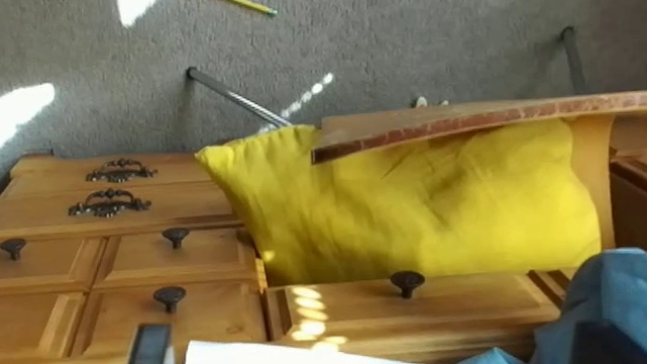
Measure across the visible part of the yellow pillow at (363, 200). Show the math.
True span ≈ 37.3 cm
Edge pixels: (234, 208), (585, 188)
Span in pixels = √((585 - 234)² + (208 - 188)²) = 352 px
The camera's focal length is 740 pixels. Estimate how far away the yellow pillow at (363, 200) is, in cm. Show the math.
Distance from the camera = focal length · true span / span in pixels = 740 · 37.3 / 352 = 78.4 cm
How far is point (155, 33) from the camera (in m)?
1.24
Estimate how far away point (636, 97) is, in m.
0.52
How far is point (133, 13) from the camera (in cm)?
122.6
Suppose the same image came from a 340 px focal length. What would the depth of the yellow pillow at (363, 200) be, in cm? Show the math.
Distance from the camera = focal length · true span / span in pixels = 340 · 37.3 / 352 = 36.0 cm
